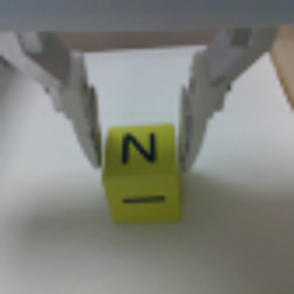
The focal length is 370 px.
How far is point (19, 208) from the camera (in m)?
0.198
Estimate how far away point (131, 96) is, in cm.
25.8
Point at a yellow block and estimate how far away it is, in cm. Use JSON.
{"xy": [141, 169], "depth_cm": 16.2}
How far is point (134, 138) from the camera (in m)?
0.172
